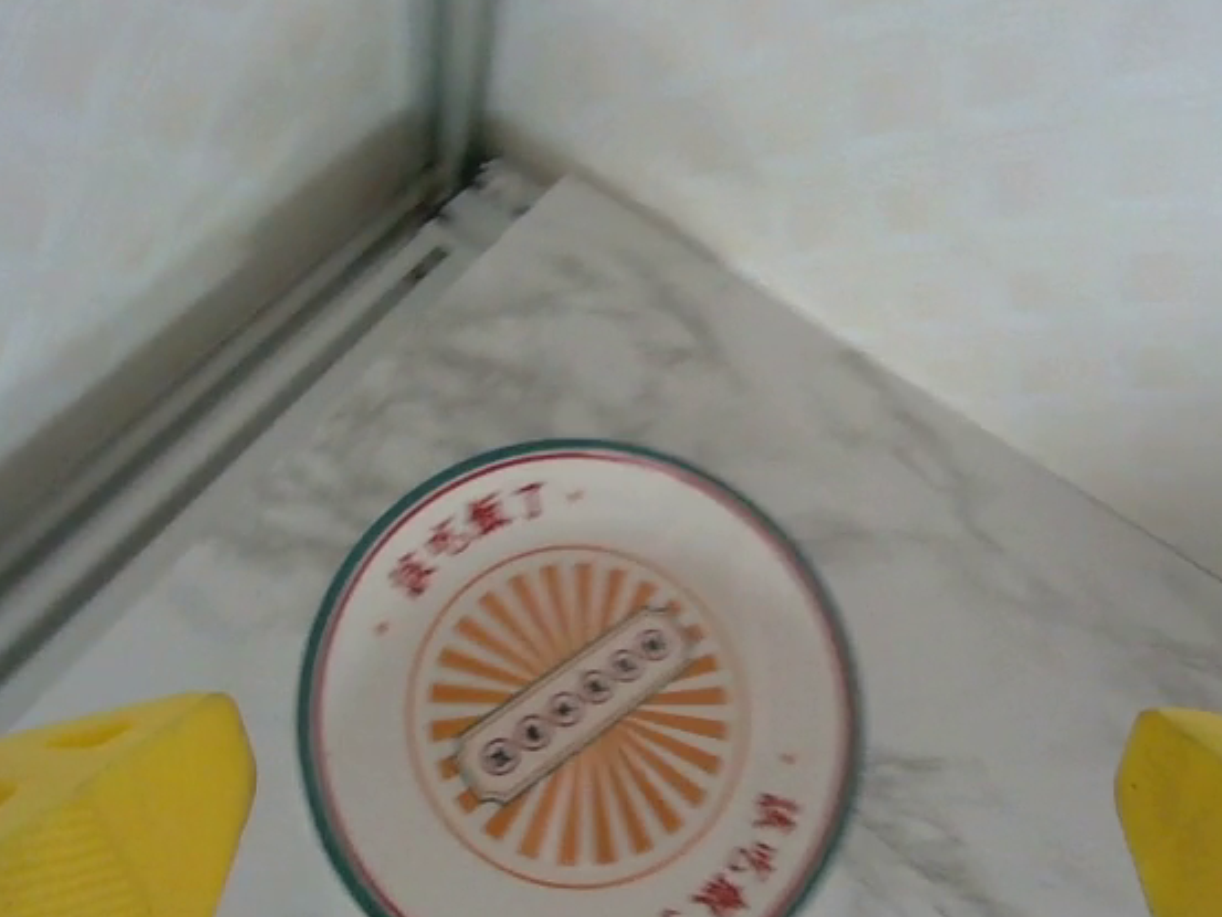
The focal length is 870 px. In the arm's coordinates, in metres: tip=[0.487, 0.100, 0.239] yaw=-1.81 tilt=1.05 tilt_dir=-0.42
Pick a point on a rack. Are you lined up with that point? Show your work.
Rack: at (582, 714)
Spot straight below the gripper: (486, 883)
Offset right in the picture ≈ 0.028 m
Offset up in the picture ≈ 0.058 m
Picture right, in the arm's axes = (cos(yaw), sin(yaw)) = (cos(-1.81), sin(-1.81)) = (-0.237, -0.972)
Picture up, in the arm's axes = (-sin(yaw), cos(yaw)) = (0.972, -0.237)
Move = offset right × picture right + offset up × picture up = 0.028 × (-0.237, -0.972) + 0.058 × (0.972, -0.237) = (0.050, -0.041) m
Target = tip + move = (0.487, 0.100) + (0.050, -0.041) = (0.537, 0.059) m
Distance to move = √(0.050² + (-0.041)²) = 0.065 m
Lined up (within 0.02 m)? 0.065 ≥ 0.02, so no
